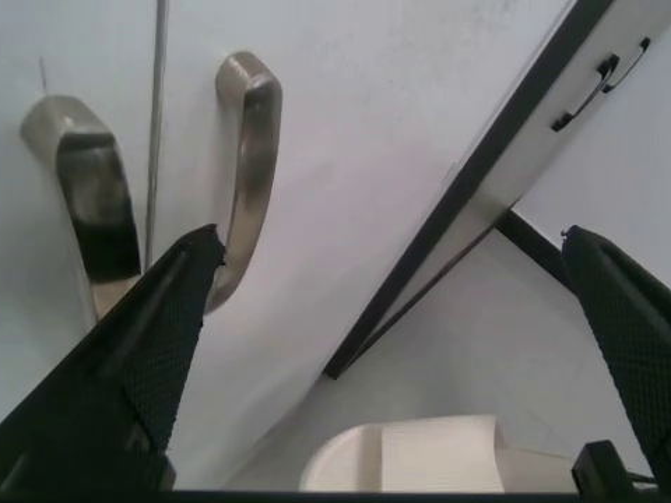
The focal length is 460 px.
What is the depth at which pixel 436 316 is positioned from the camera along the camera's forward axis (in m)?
0.931

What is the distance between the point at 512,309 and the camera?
1.001 metres

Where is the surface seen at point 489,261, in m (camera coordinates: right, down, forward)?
(0.363, 0.024, 1.052)

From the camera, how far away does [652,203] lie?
872mm

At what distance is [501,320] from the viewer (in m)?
0.983

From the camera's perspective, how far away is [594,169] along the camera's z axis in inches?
35.73

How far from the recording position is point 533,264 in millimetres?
1113

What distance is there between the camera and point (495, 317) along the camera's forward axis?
98.2cm

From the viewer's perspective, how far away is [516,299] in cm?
101.9

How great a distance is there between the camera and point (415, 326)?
3.003 feet
